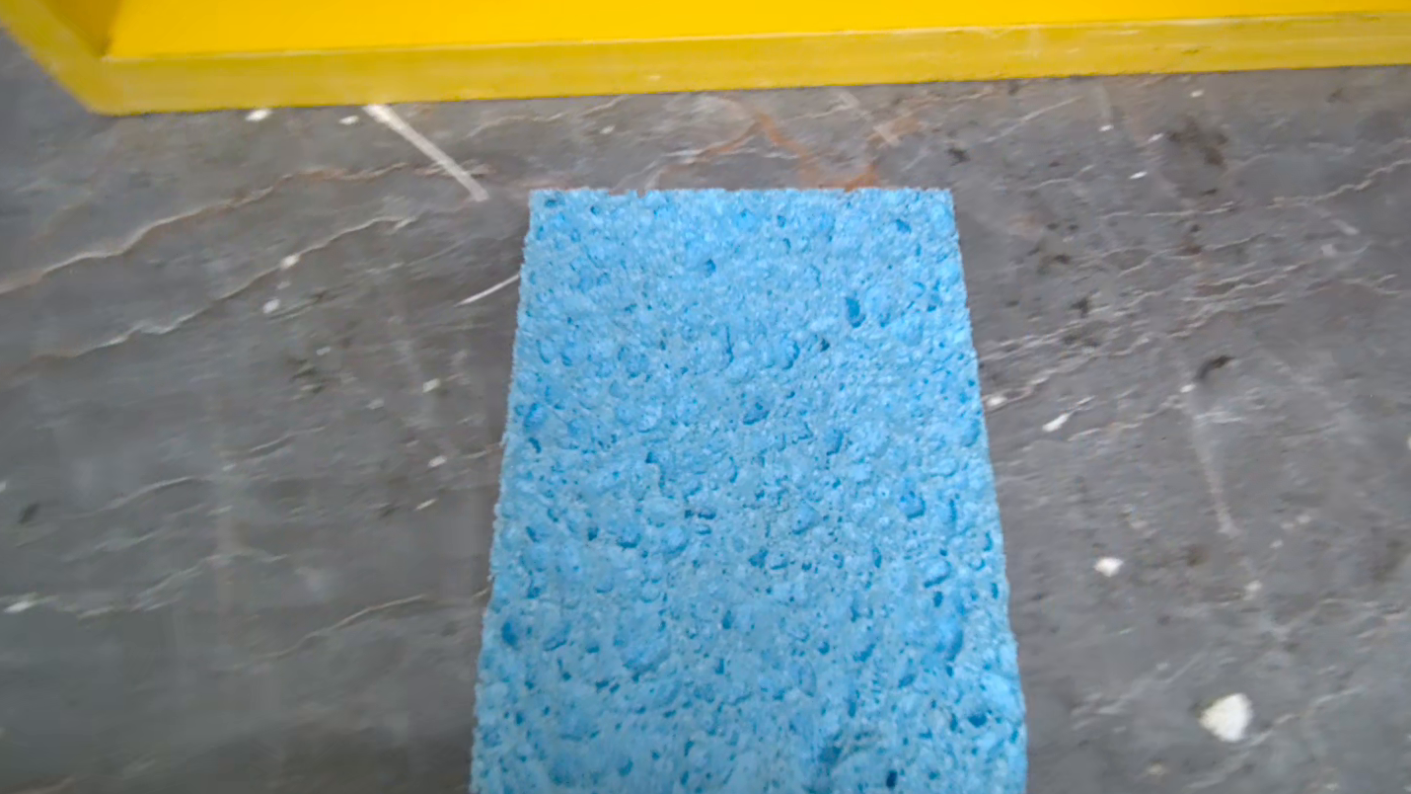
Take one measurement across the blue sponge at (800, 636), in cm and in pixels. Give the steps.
Physical size ≈ 7.4 cm
Opposite edges: (483, 638), (1011, 636)
Apparent size = √((1011 − 483)² + (638 − 636)²) = 528 px
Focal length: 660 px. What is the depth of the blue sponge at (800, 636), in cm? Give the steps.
Distance from the camera = focal length × physical size ÷ apparent size = 660 × 7.4 ÷ 528 = 9.2 cm
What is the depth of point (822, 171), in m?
0.141
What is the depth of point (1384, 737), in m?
0.105
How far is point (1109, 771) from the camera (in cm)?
10.3
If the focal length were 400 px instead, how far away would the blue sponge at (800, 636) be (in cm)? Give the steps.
Distance from the camera = focal length × physical size ÷ apparent size = 400 × 7.4 ÷ 528 = 5.6 cm
